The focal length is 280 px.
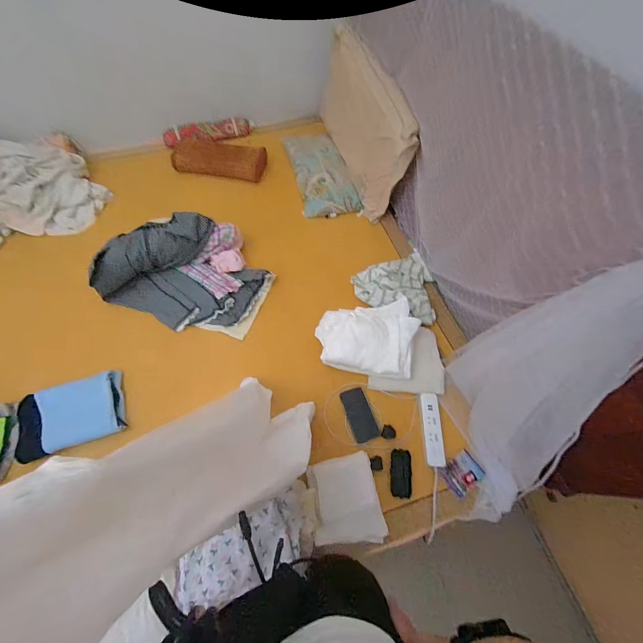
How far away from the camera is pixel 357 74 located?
1.039m

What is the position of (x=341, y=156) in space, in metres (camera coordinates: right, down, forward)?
(0.086, -0.713, 1.223)

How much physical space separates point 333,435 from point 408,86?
3.548 feet

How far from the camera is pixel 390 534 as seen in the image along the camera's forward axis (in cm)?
67.4

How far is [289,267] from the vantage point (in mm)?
1352

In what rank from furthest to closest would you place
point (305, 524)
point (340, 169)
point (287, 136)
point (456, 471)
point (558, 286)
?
1. point (287, 136)
2. point (340, 169)
3. point (456, 471)
4. point (305, 524)
5. point (558, 286)

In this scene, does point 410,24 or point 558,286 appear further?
point 410,24

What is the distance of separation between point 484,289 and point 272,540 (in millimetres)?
726

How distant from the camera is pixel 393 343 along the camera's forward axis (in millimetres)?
829

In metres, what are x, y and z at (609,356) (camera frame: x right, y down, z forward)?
(0.402, 0.049, 0.394)

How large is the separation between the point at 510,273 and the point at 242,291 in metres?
0.765

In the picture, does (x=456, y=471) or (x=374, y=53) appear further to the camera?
(x=374, y=53)

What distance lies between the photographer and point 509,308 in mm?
586

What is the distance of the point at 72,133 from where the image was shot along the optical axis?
4.151 ft

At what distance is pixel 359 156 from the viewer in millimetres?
1119

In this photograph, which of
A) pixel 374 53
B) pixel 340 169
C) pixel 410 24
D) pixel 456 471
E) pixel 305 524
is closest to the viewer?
pixel 305 524

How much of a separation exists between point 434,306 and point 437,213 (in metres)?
0.313

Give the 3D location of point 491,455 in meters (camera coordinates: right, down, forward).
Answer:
(0.418, 0.331, 0.697)

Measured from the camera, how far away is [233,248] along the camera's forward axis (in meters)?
1.036

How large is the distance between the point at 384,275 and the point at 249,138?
999 millimetres

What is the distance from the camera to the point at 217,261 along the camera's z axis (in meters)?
1.008

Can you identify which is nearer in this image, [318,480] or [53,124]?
[318,480]

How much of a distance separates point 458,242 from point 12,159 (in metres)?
1.631
